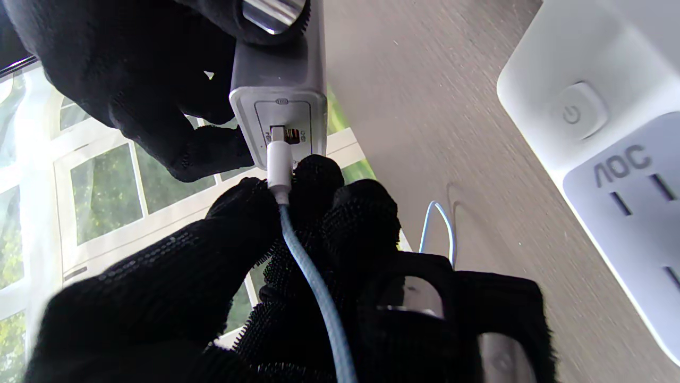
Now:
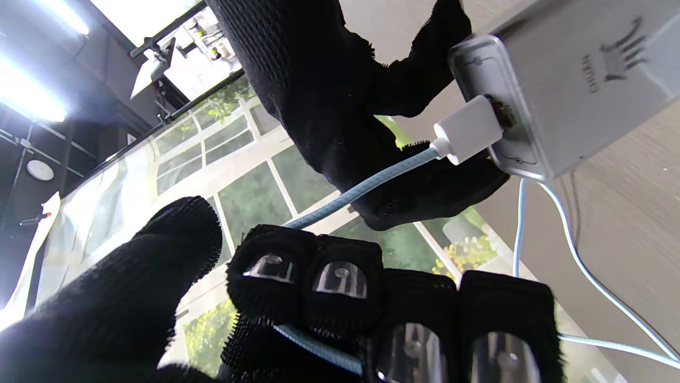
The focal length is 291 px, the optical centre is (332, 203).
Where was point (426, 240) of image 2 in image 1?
hidden
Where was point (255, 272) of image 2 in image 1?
moved
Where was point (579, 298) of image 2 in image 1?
hidden
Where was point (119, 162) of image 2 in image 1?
[12, 79]
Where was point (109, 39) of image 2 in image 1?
out of view
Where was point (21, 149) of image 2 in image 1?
out of view
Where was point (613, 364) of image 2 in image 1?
hidden
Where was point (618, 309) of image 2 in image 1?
hidden
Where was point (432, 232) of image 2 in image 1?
hidden
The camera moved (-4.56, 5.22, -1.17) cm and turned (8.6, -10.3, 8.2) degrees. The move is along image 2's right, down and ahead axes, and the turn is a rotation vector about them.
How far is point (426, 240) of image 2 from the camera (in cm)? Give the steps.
Match in image 1: hidden, so can't triangulate
Estimated depth ~ 52.4 cm
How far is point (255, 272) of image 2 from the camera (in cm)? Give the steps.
Match in image 1: it moved, so can't triangulate
Estimated depth ~ 7.2 cm
